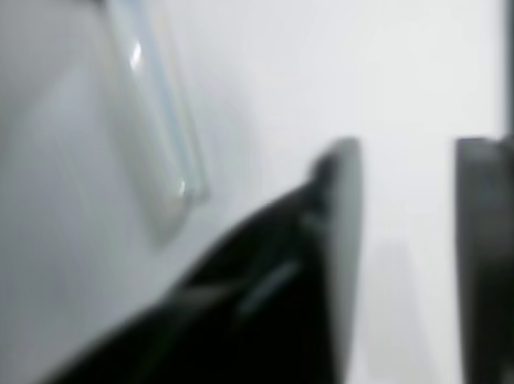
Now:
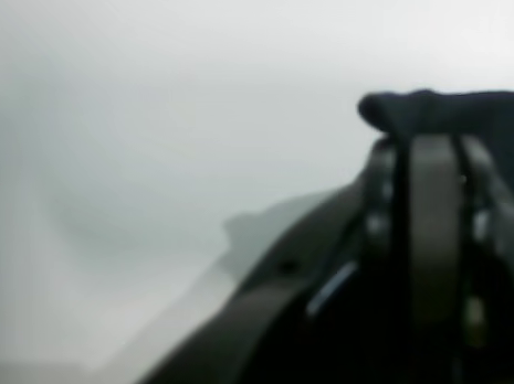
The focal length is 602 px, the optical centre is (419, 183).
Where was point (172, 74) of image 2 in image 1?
[414, 58]
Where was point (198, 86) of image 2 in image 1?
[435, 68]
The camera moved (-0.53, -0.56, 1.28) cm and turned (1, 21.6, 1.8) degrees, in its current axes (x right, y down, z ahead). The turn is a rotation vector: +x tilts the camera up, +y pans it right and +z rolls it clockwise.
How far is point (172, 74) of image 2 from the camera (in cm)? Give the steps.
Match in image 1: (414, 58)
Lens distortion: small
With the camera's turn undone = (414, 58) rotated by (-1, -21.6, -1.8) degrees = (171, 64)
Shift in y = 64 - 74 = -10 px
Pixels from centre = 64 - 183 = -119 px
Depth = (focal length · move down - pixels from centre · move ahead) / shift = (602 · (-0.56) - (-119) · 1.28) / (-10) = (-337.12 - (-152.32)) / (-10) = -184.8 / (-10) = 18.5 cm
